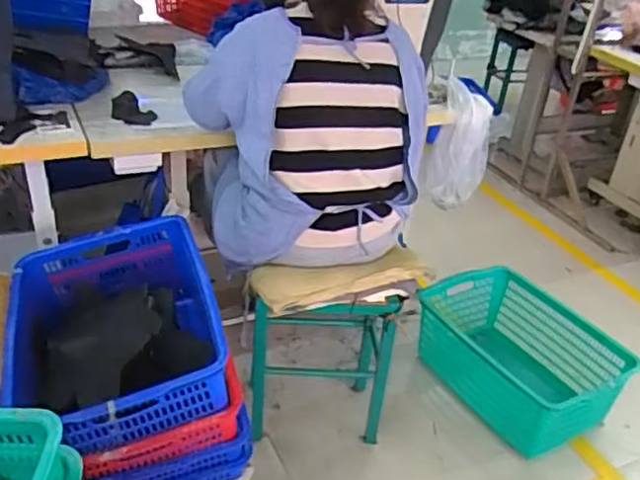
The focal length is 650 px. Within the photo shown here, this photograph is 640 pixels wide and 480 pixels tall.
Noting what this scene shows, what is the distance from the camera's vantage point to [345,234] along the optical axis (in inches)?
59.63

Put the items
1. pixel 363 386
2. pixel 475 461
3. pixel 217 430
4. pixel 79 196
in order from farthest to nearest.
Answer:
pixel 79 196, pixel 363 386, pixel 475 461, pixel 217 430

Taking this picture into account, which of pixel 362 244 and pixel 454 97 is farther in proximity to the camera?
pixel 454 97

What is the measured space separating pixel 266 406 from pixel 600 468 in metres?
0.96

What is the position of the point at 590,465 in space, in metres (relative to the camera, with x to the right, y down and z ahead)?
(0.752, 0.628, 1.819)

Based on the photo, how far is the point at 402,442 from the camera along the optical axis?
1.84 m

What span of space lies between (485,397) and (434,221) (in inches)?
21.75

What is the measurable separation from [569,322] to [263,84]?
128.7cm

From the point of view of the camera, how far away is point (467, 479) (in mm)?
1746

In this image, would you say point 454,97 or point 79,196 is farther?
point 79,196

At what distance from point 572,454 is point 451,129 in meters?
1.00

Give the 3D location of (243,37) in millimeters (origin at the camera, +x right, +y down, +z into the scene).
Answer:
(-165, -437, 1406)

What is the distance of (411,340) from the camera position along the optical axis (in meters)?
2.34

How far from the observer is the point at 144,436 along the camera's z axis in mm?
1208

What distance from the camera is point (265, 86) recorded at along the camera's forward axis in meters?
1.40

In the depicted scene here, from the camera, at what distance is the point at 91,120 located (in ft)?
5.33

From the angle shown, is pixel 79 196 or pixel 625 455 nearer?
pixel 625 455

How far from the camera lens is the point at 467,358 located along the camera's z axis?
1.97 metres

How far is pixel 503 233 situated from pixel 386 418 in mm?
1127

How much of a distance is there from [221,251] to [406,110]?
0.56 metres

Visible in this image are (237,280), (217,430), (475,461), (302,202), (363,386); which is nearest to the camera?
(217,430)

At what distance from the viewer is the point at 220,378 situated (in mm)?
1227

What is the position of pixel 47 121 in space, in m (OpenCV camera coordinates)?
(-0.682, -0.296, 1.639)
